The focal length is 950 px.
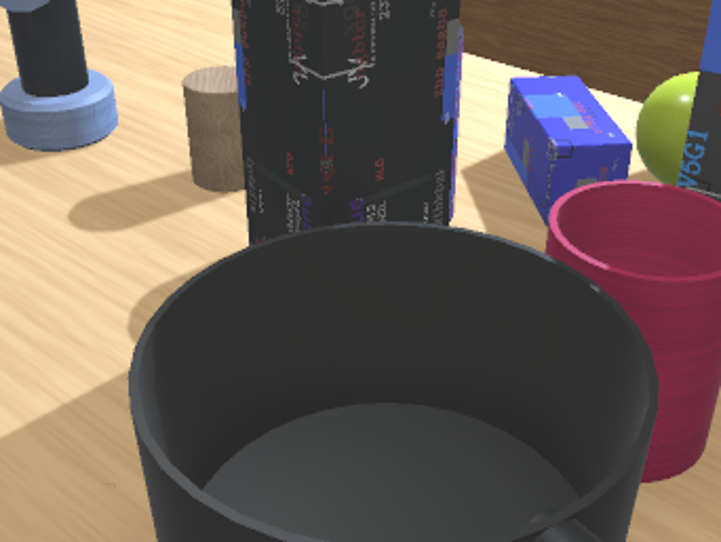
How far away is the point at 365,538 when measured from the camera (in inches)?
14.34

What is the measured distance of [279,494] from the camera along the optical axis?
1.258 feet

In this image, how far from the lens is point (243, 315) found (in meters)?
0.376

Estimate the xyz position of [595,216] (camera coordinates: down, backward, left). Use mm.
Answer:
(-24, -408, -101)

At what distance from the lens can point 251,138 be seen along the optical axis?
0.442 meters

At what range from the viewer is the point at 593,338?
0.350m

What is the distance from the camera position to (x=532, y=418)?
0.398 m

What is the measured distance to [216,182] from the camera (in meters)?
0.602

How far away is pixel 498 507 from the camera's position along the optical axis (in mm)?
377

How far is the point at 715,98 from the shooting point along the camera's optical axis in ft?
1.334
